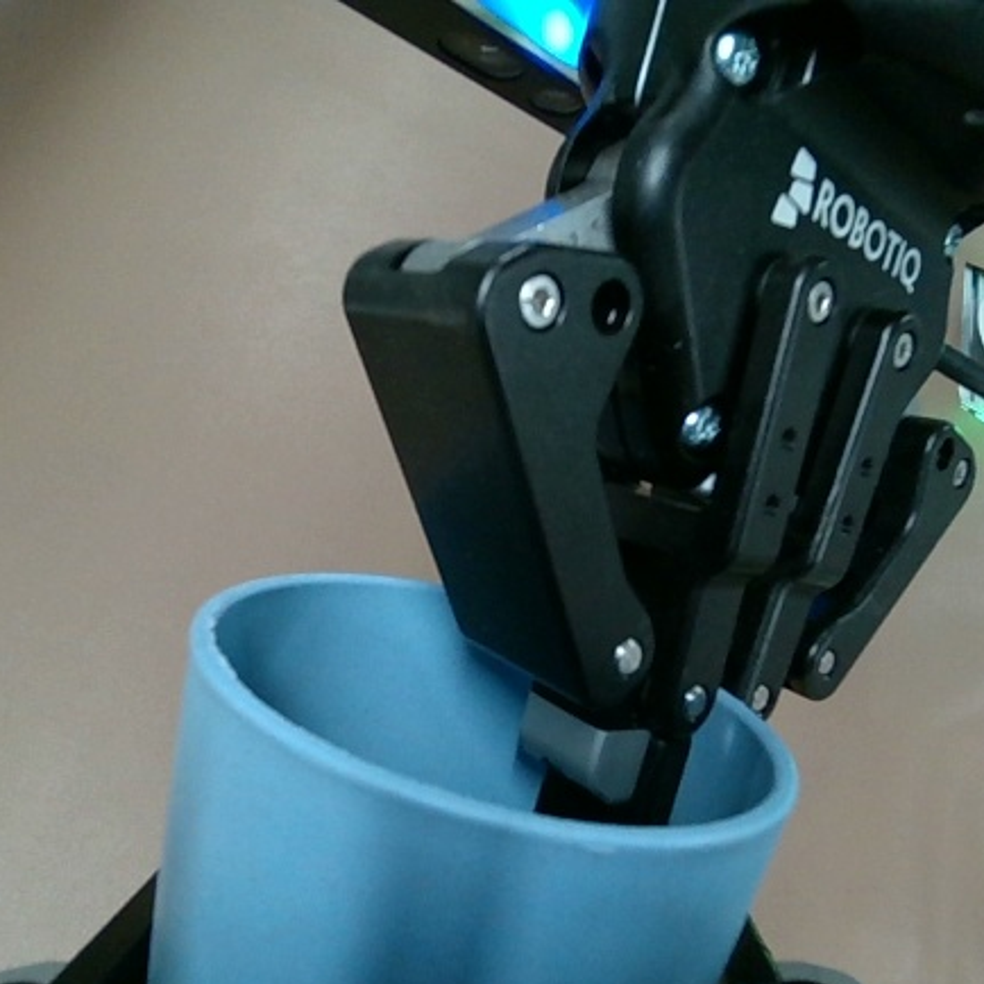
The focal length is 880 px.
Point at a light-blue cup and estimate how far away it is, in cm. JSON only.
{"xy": [372, 917], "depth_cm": 9.4}
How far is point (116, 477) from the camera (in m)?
0.56
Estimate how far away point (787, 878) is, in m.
0.59
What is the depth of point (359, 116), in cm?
72.5
